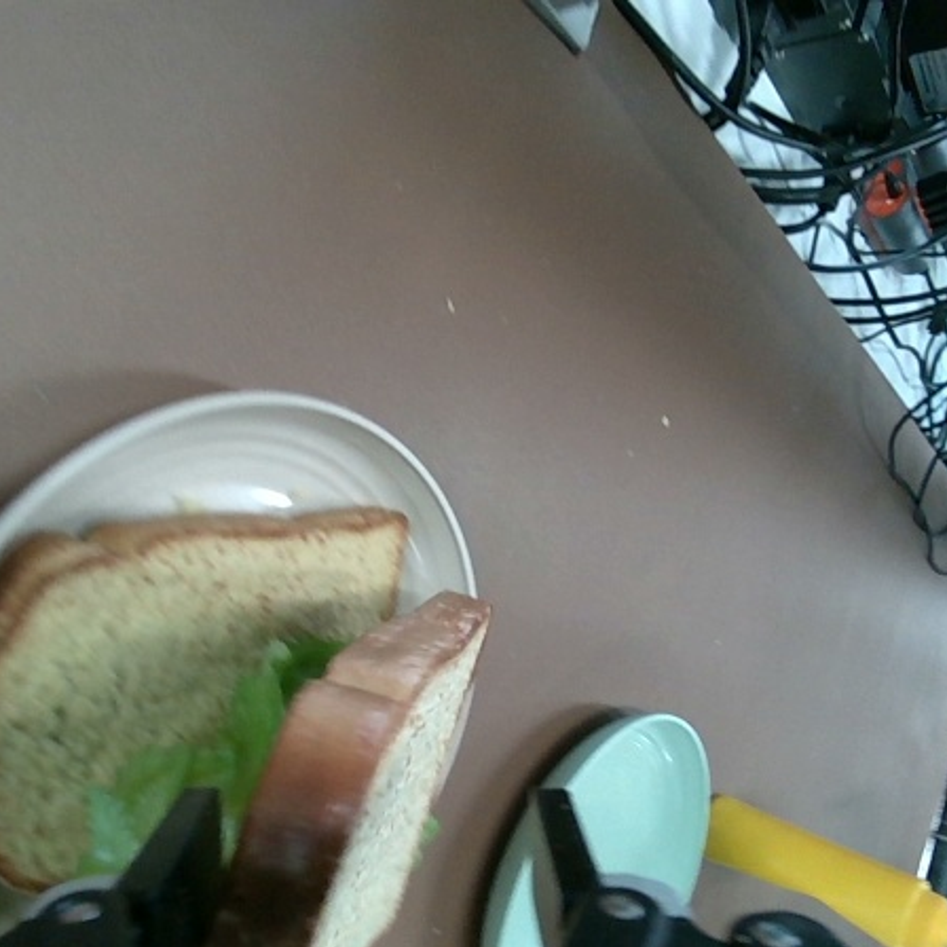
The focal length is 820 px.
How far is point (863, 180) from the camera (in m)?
0.506
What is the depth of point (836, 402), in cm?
61.8
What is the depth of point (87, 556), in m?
0.209
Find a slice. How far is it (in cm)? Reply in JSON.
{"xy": [113, 639], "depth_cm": 21.9}
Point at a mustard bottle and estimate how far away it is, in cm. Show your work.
Pixel: (882, 899)
Edges: (843, 914), (871, 859)
Apparent span = √((871 − 843)² + (914 − 859)²) = 62 px
True span ≈ 3.6 cm
Depth = focal length × true span ÷ apparent span = 820 × 3.6 ÷ 62 = 47.6 cm
